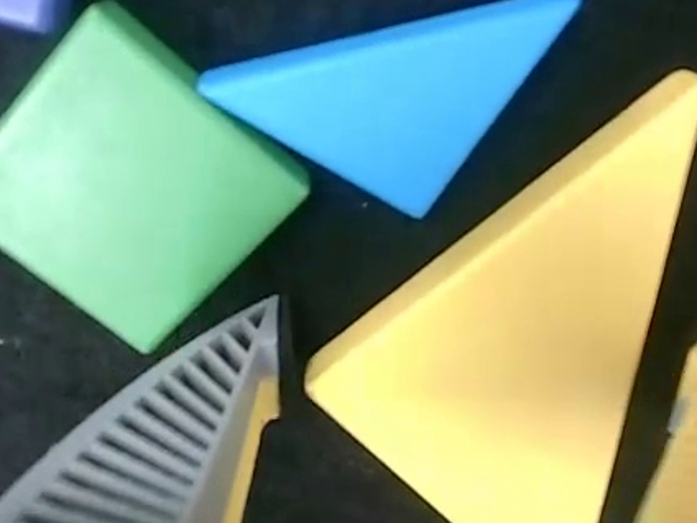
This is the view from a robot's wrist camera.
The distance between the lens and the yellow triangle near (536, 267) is 0.103 metres.
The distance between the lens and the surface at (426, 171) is 0.093 metres.
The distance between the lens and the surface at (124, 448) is 0.091 metres.
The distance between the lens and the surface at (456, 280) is 0.103 metres.
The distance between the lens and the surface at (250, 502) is 0.129 metres.
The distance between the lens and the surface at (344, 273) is 0.108 metres.
